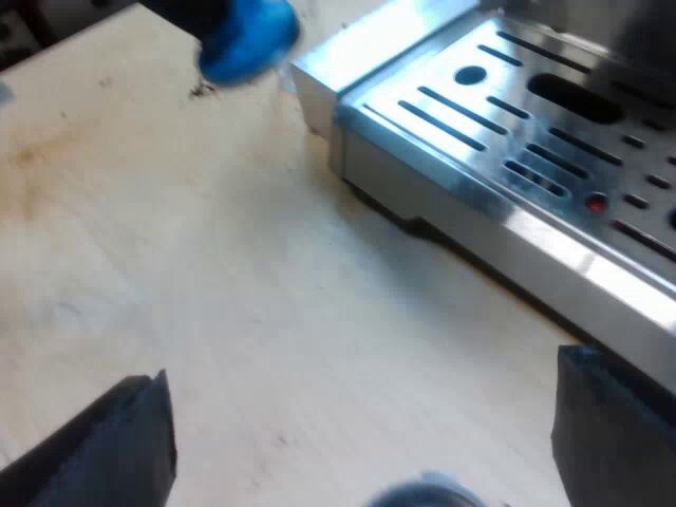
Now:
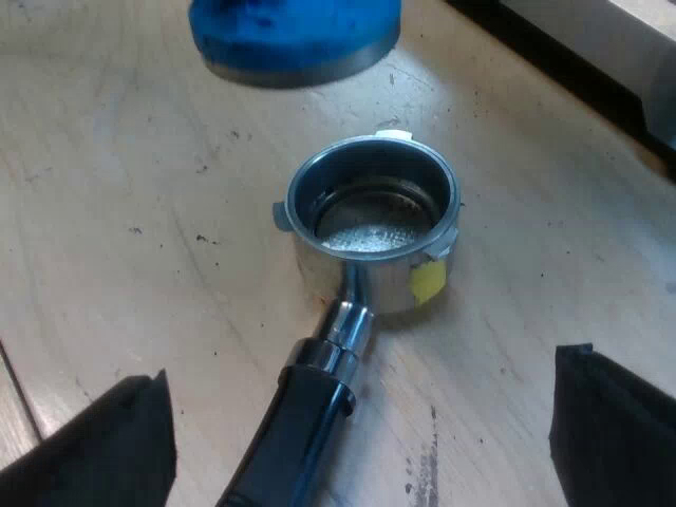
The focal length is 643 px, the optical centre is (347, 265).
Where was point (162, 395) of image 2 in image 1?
on the gripper
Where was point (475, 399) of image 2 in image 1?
out of view
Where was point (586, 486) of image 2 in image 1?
on the gripper
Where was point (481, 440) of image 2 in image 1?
out of view
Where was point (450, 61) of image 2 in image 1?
[483, 338]
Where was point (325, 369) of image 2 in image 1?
out of view
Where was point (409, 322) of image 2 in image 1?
out of view
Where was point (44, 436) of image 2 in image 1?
out of view
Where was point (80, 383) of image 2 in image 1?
out of view
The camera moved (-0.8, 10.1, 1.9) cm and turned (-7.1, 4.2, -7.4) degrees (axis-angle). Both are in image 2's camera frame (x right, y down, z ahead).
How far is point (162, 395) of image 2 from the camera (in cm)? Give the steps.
In image 1: it moves with the camera, so can't triangulate
Depth by eye ~ 10.2 cm
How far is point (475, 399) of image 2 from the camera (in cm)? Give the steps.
In image 1: out of view, so can't triangulate
Depth by eye ~ 21.7 cm
